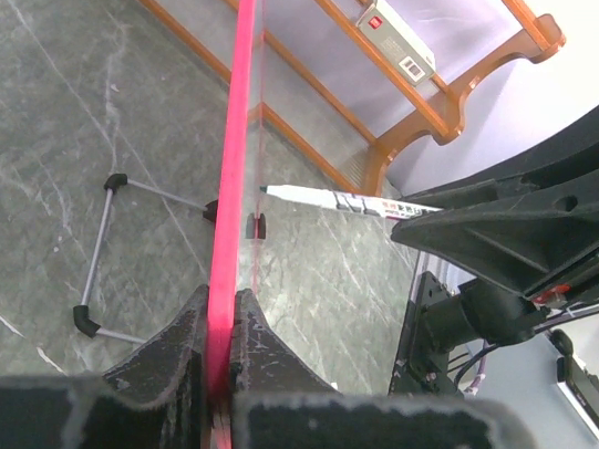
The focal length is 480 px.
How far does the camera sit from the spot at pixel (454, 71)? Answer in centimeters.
73.3 centimeters or so.
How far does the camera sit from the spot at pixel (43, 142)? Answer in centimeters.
38.8 centimeters or so.
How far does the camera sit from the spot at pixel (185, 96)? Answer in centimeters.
55.3 centimeters or so.
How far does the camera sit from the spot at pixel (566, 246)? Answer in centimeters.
24.9 centimeters or so.
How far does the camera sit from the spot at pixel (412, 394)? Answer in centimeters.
58.0 centimeters or so.
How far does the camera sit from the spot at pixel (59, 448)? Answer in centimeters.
3.0 centimeters or so.
